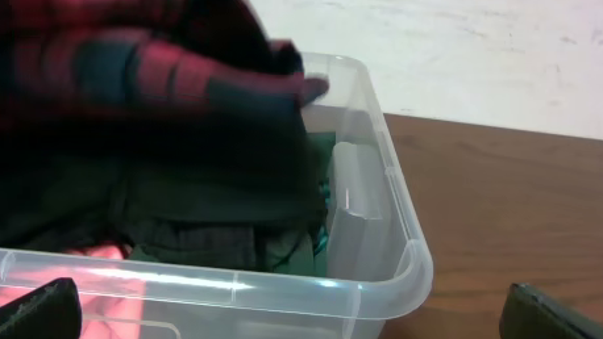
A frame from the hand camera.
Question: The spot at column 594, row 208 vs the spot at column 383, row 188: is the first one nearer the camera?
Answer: no

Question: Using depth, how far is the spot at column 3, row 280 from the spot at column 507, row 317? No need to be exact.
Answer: about 145 mm

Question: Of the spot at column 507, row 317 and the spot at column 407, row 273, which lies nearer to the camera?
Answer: the spot at column 507, row 317

